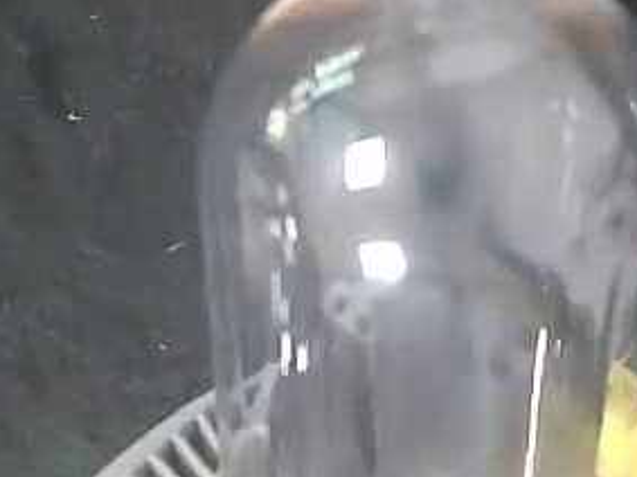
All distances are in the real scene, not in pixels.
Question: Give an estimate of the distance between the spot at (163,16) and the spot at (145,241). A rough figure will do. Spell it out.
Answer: four centimetres

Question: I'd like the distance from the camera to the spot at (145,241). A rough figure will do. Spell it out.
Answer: twenty centimetres

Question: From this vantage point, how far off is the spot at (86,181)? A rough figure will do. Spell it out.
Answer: twenty centimetres

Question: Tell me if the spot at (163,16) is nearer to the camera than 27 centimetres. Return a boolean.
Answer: true

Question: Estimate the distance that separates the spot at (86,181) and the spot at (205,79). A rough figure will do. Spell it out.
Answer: three centimetres

